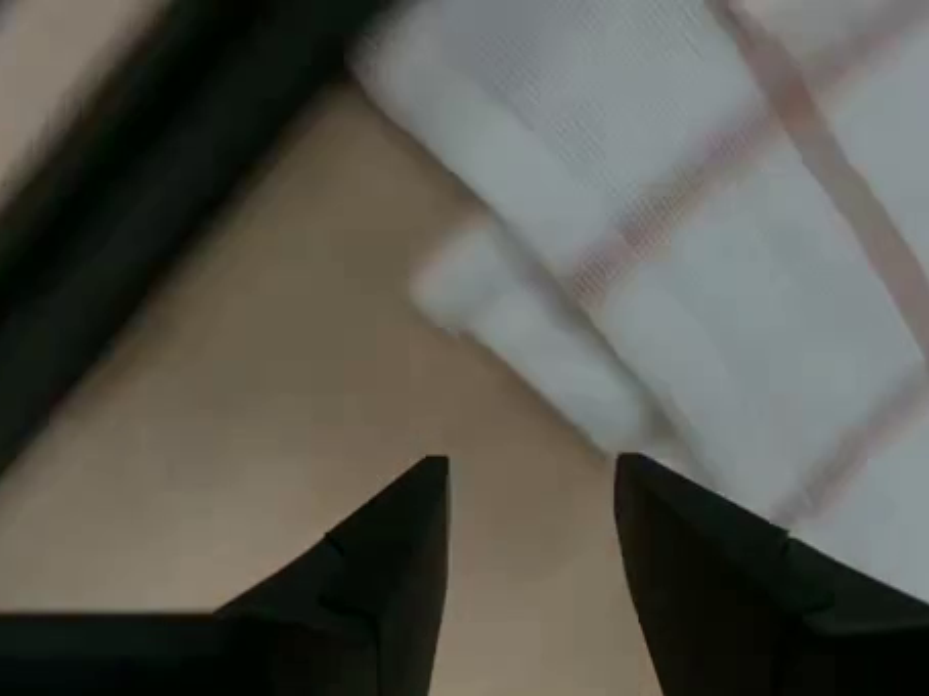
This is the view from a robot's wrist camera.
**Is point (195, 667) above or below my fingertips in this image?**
Below

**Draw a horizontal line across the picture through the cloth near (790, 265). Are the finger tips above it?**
No

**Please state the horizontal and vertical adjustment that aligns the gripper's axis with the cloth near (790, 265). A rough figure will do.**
5 cm right; 3 cm up

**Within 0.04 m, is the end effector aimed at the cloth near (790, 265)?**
No

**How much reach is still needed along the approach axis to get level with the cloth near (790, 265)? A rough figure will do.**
3 cm

